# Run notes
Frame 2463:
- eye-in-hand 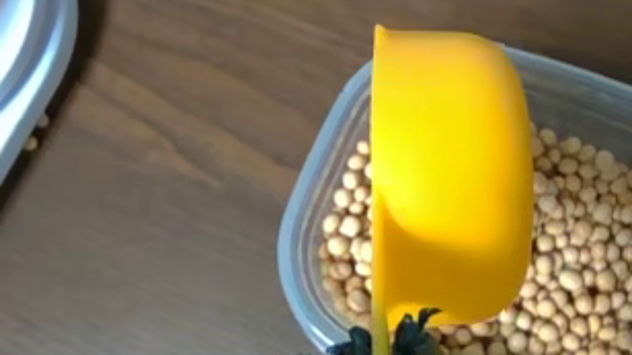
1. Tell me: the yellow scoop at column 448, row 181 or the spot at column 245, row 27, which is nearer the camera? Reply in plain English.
I'd say the yellow scoop at column 448, row 181.
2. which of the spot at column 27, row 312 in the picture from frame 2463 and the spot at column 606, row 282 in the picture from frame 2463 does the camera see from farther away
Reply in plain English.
The spot at column 27, row 312 in the picture from frame 2463 is the farther one.
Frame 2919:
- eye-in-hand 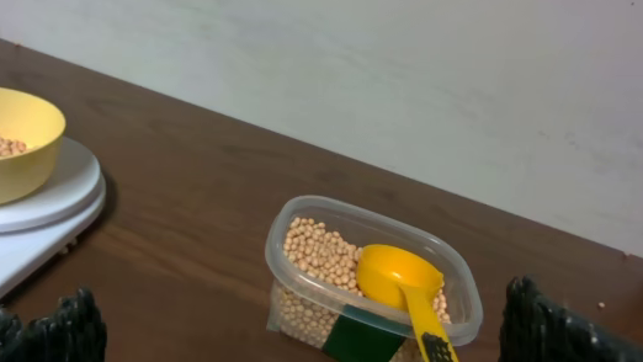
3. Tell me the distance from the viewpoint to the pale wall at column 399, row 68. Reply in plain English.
It's about 58.0 cm away.
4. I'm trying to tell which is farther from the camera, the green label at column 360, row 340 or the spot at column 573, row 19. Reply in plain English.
The more distant is the spot at column 573, row 19.
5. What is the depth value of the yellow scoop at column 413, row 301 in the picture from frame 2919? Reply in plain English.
Somewhere near 26.8 cm.
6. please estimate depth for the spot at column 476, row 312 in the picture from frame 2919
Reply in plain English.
The spot at column 476, row 312 in the picture from frame 2919 sits about 27.9 cm away.
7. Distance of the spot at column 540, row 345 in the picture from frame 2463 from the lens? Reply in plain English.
22.2 cm from the camera.
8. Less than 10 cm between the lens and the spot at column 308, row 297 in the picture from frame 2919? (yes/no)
No
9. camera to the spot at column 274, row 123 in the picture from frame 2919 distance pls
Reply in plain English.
62.6 cm, roughly.
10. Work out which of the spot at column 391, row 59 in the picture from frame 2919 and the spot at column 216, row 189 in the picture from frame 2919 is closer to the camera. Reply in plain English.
It's the spot at column 216, row 189 in the picture from frame 2919.
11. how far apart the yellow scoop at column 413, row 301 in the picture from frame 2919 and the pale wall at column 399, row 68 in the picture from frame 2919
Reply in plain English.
Looks like 39.7 cm.
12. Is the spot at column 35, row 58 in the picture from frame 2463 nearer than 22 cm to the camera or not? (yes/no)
No
